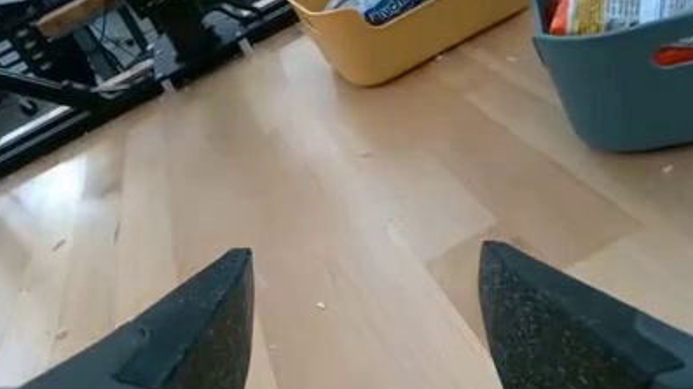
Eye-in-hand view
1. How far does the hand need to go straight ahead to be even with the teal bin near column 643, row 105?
6.8 in
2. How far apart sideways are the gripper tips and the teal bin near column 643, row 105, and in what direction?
Right by 5.9 in
